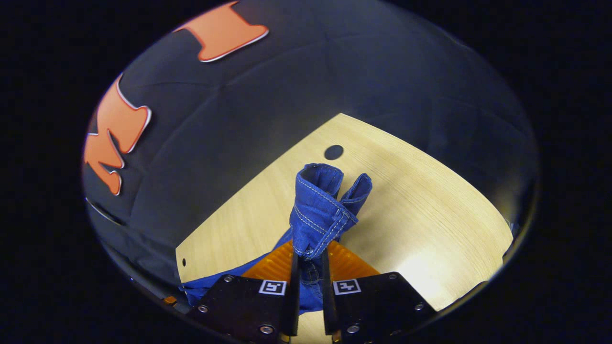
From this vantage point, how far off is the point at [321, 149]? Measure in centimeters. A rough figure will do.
40
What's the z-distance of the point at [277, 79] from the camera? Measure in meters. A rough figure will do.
0.28
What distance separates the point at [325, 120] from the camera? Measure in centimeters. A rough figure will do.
44
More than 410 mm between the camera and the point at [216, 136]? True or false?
false
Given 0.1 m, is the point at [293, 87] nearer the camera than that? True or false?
false
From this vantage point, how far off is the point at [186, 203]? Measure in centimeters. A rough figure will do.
37
